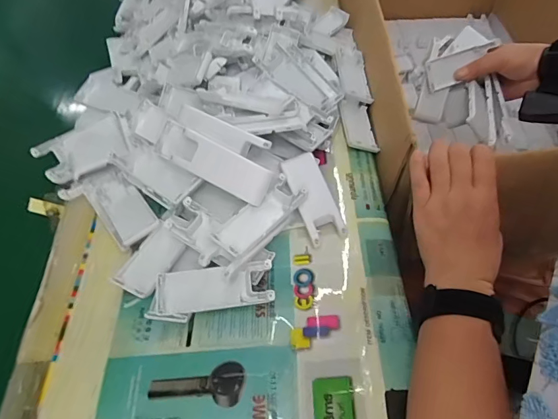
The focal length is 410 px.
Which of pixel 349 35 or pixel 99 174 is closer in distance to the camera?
pixel 99 174

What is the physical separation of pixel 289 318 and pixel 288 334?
14 millimetres

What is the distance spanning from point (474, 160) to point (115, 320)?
366mm

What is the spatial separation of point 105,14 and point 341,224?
1359mm

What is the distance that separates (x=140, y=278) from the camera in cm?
39.8

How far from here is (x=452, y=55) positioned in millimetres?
506

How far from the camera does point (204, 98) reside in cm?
46.7

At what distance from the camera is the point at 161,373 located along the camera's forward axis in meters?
0.365

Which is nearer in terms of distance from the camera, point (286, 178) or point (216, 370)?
point (216, 370)

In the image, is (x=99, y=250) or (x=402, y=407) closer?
(x=402, y=407)

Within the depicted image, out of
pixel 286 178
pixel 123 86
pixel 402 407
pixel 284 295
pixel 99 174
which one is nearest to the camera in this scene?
pixel 402 407

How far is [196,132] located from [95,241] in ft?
0.520

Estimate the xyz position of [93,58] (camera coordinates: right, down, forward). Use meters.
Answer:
(-0.543, -0.446, 1.263)

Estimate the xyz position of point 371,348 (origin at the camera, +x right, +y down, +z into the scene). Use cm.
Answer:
(8.2, 12.2, 36.0)

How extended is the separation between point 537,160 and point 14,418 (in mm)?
521

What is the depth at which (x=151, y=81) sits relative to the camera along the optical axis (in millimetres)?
527

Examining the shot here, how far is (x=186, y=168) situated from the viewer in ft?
1.396

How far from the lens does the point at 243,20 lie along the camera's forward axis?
0.572 metres

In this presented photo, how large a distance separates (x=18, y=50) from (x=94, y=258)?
897 millimetres

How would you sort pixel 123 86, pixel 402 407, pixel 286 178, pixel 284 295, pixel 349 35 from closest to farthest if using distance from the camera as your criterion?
pixel 402 407 < pixel 284 295 < pixel 286 178 < pixel 123 86 < pixel 349 35

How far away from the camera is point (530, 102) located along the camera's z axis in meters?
0.473

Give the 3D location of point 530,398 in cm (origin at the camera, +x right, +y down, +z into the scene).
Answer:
(15.6, 11.8, 24.6)

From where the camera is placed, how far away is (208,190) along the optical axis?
1.487 feet
